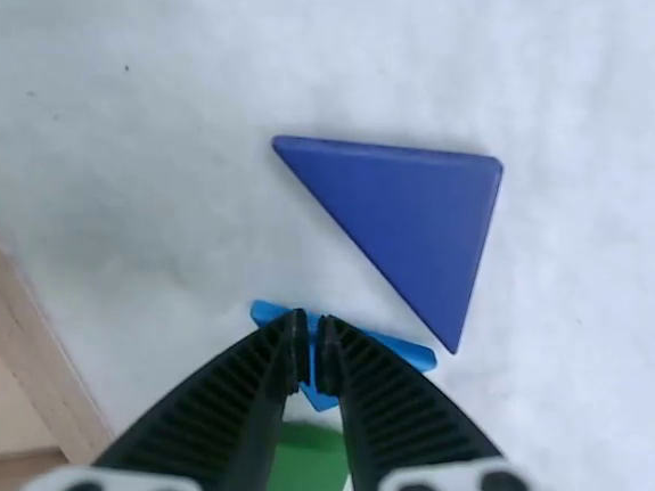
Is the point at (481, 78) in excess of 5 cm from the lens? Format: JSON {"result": true}
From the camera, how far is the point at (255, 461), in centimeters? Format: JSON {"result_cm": 9.4}
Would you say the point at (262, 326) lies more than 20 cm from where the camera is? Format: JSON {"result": false}
